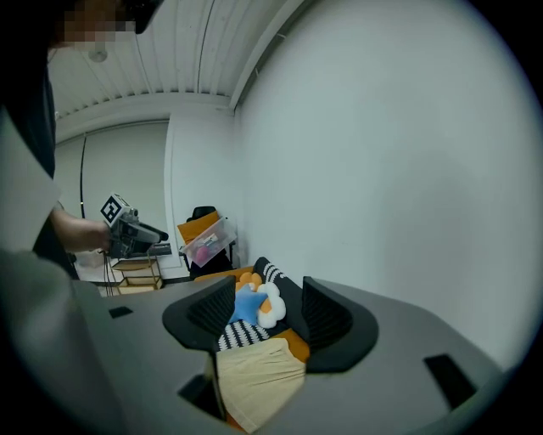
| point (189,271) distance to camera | 1.297 m |
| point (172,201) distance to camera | 1.504 m |
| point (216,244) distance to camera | 1.359 m |
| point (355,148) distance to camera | 0.395 m |
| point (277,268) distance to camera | 1.001 m |
